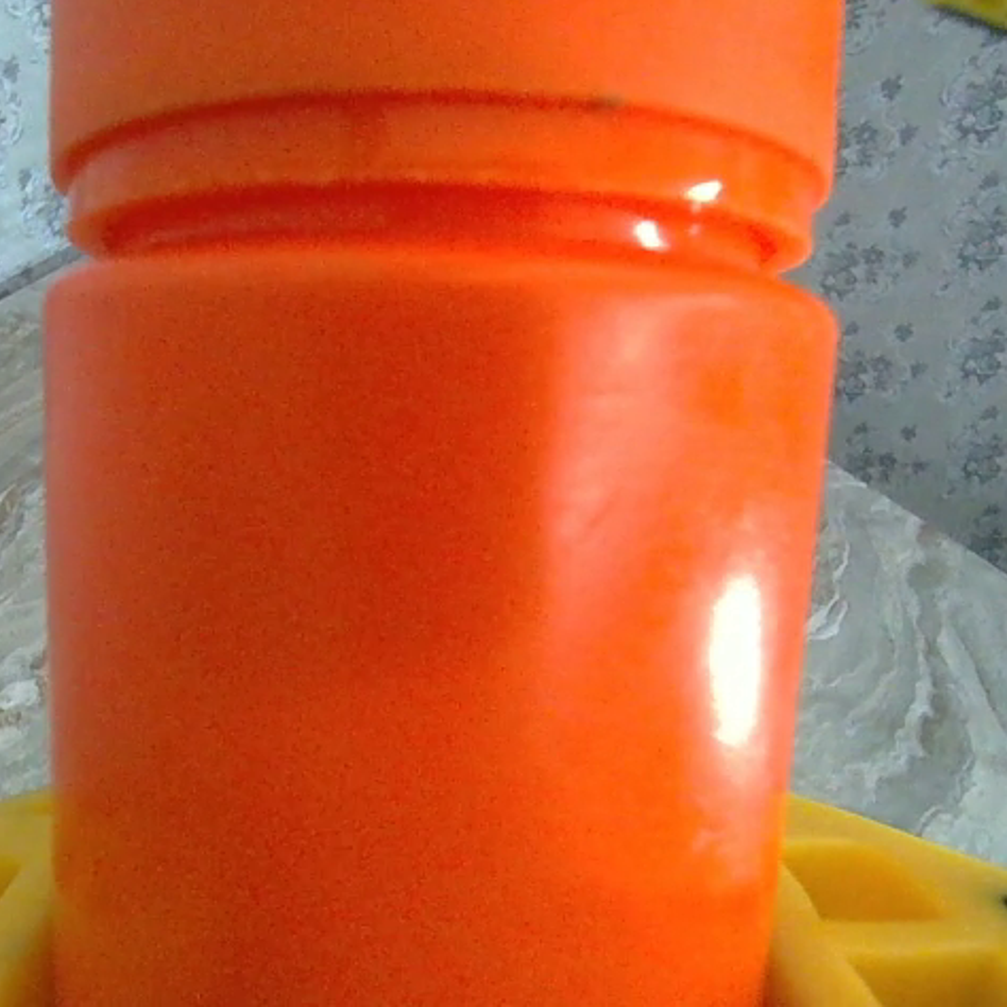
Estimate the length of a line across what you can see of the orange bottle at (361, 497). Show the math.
Actual size ≈ 5.2 cm
Endpoints: (47, 497), (821, 497)
Apparent size = 821 - 47 = 774 px
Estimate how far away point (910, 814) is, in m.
0.454
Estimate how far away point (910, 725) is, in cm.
49.2
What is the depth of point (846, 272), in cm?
60.9
